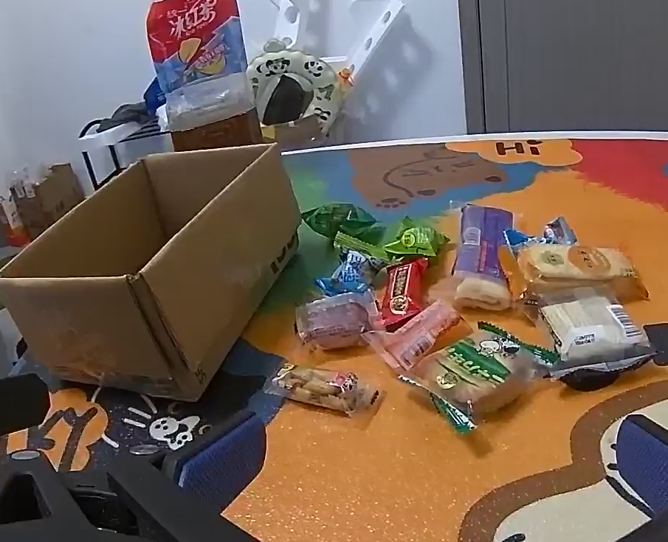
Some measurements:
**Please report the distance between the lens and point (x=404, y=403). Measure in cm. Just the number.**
31.4

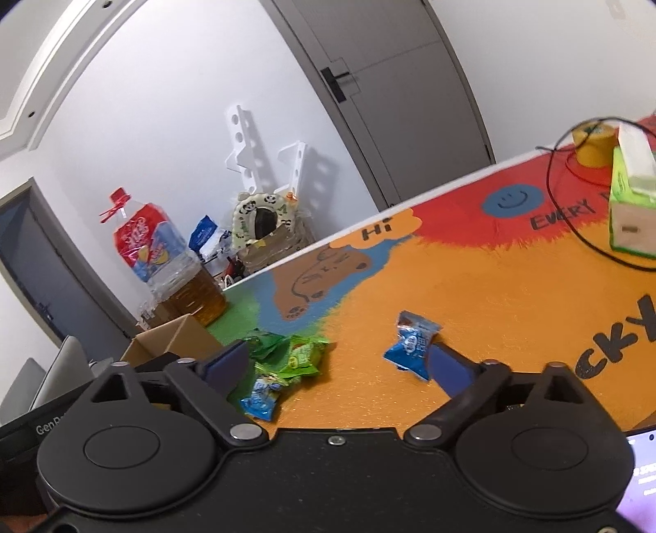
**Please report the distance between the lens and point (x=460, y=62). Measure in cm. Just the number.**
137.9

